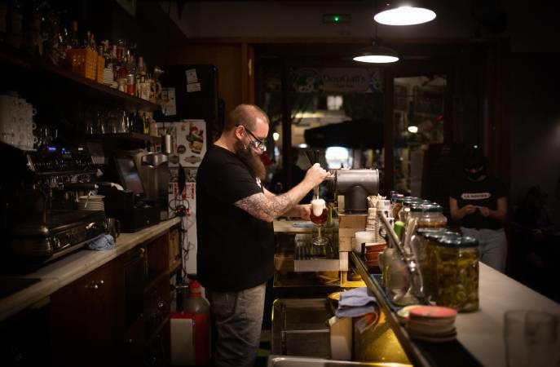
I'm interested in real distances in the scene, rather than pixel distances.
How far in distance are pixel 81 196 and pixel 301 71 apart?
12.2 feet

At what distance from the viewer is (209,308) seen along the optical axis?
4297 millimetres

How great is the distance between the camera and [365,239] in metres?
2.65

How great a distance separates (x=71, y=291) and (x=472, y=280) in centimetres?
174

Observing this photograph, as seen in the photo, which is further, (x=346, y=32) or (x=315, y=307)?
(x=346, y=32)

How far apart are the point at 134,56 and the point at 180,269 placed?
6.38 ft

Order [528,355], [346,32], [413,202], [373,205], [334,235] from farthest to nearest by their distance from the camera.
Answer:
[346,32] > [334,235] > [373,205] > [413,202] > [528,355]

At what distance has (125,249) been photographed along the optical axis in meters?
3.03

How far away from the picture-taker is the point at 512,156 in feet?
20.5

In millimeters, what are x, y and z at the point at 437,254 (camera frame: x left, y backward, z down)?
(-509, -1647, 228)

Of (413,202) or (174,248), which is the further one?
(174,248)

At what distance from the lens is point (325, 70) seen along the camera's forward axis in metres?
6.34

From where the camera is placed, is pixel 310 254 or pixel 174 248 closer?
pixel 310 254

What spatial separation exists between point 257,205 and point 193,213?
2.31 meters

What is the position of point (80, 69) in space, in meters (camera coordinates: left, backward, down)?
(1.23, -3.14, -0.70)

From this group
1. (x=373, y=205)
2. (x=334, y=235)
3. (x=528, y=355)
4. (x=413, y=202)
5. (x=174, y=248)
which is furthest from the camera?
(x=174, y=248)

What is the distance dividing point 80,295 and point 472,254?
1.80 meters

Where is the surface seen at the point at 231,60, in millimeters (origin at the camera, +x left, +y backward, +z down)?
(537, -5680, -1369)

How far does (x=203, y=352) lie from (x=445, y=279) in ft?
9.53

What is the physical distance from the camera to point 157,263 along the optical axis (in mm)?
3916

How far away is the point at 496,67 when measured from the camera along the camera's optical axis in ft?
19.2

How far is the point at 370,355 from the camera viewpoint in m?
2.14

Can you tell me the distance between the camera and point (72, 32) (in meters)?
3.36
